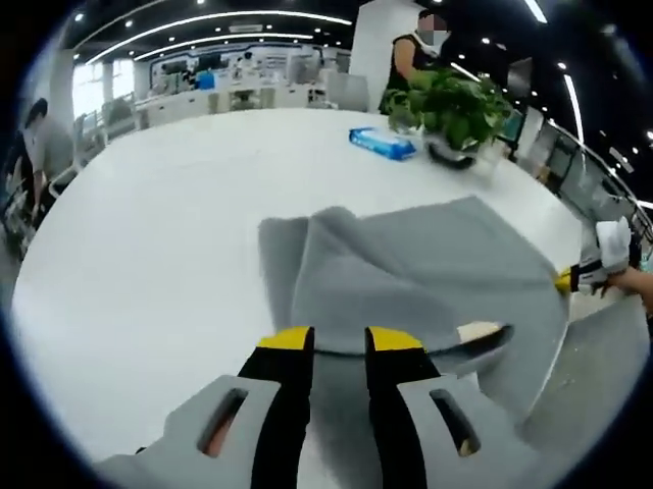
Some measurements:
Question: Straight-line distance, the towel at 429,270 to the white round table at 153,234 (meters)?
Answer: Around 0.354 meters.

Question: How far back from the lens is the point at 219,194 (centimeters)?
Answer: About 29.7 centimeters.

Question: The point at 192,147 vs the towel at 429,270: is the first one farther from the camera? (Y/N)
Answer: Y

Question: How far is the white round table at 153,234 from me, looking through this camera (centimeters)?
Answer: 21.3 centimeters from the camera.

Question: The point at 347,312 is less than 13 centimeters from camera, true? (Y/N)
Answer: N

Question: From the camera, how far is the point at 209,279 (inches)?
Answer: 7.4 inches or so.

